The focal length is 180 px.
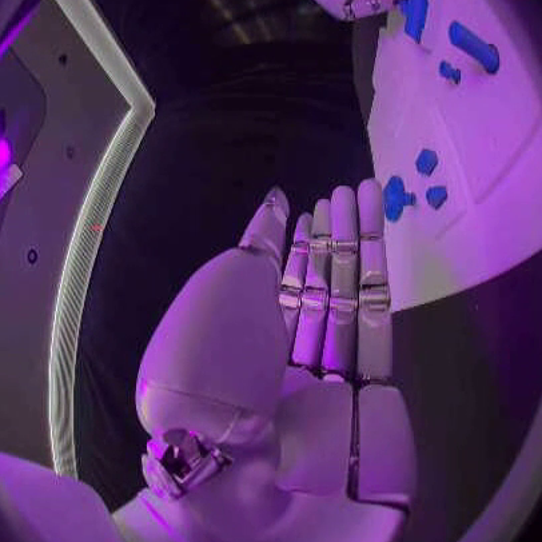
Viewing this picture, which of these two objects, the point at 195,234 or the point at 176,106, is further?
the point at 176,106

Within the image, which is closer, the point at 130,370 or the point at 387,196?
the point at 387,196

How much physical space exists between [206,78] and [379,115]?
141.0 centimetres

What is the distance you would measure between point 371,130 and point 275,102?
0.722m

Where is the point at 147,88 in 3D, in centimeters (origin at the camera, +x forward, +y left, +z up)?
(104.4, 108.7, 130.9)

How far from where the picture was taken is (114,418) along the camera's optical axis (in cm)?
58.5

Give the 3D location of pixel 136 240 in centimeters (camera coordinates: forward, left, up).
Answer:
(79.7, 71.9, 12.2)

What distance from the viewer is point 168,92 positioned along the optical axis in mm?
1111

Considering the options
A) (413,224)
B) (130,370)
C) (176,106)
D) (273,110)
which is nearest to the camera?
(413,224)

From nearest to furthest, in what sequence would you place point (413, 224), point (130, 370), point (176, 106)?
point (413, 224)
point (130, 370)
point (176, 106)

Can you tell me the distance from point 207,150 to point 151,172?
426 mm

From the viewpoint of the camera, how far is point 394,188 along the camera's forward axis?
21.9cm

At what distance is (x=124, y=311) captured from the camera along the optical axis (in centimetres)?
71.2

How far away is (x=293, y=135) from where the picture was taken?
2.430ft

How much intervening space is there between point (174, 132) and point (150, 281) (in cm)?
84.2

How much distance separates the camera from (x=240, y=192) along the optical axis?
2.359ft

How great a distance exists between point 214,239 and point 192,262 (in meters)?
0.117

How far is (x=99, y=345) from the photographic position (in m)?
0.697

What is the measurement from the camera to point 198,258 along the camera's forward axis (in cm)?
69.0

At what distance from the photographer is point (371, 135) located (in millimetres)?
328

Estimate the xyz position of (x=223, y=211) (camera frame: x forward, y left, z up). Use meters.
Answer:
(0.717, 0.196, 0.198)

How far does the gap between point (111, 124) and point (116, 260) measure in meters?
0.888

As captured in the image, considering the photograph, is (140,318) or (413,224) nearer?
(413,224)
